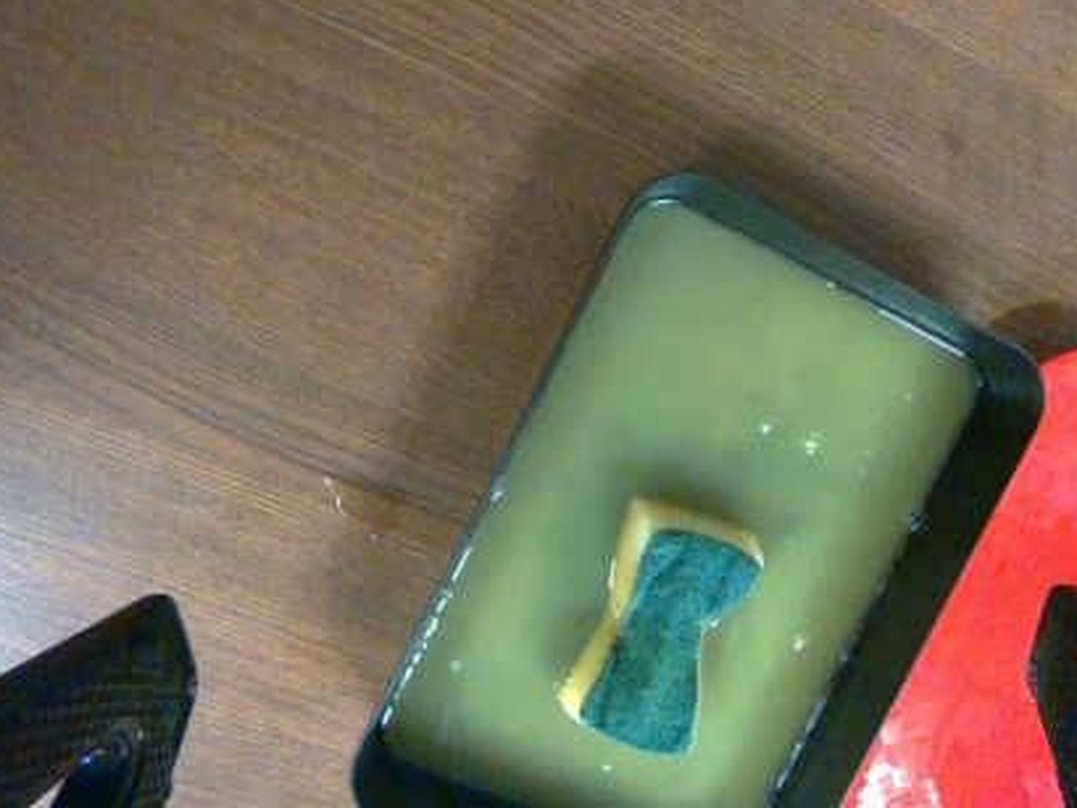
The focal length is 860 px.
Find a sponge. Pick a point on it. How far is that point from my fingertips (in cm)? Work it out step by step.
Where the fingertips would meet: pixel (611, 639), depth: about 9.5 cm
Sponge: pixel (667, 632), depth: about 33.6 cm
Ahead = object depth - fingertip depth = 33.6 - 9.5 = 24.1 cm
Right of the fingertips: about 2.0 cm
Down from the fingertips: about 8.3 cm
Distance = sqrt(ahead^2 + right^2 + down^2) = sqrt(24.1^2 + 2.0^2 + 8.3^2) = 25.6 cm
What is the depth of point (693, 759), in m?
0.37
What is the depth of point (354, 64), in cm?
32.1
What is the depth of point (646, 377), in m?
0.35
